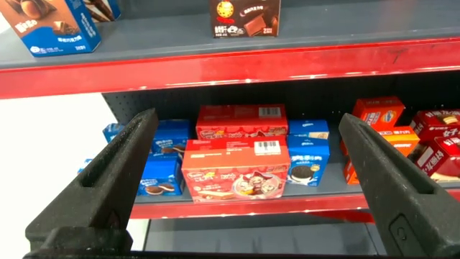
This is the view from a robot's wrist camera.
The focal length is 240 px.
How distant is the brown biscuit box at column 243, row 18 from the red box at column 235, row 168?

0.29 m

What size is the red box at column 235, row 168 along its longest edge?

0.22 m

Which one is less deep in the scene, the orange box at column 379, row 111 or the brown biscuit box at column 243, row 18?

the brown biscuit box

